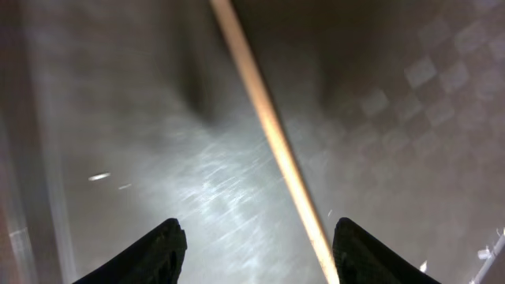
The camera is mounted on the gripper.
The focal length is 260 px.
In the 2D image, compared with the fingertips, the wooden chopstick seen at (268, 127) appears higher.
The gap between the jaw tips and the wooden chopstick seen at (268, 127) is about 5.4 cm.
